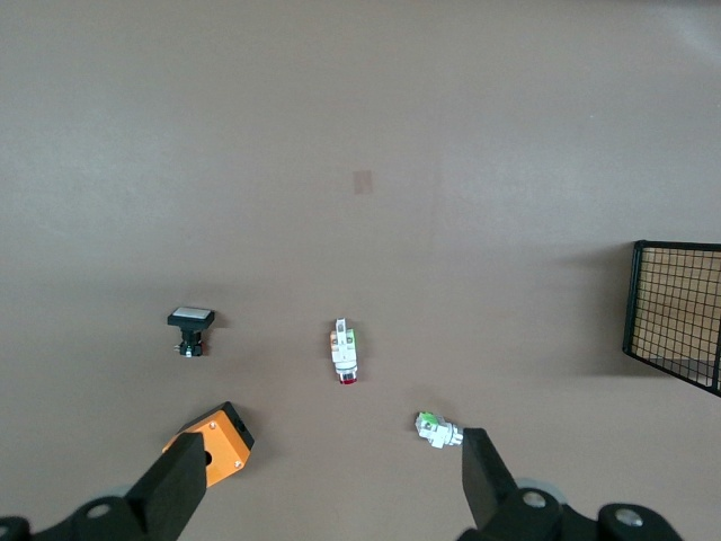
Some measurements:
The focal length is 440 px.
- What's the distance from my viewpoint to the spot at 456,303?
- 58.8 centimeters
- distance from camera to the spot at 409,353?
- 59.3 centimeters
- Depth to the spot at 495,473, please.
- 11.8 centimeters
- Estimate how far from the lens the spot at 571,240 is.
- 58.4 centimeters
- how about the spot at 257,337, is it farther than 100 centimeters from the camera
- no
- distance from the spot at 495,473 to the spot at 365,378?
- 48.6 centimeters
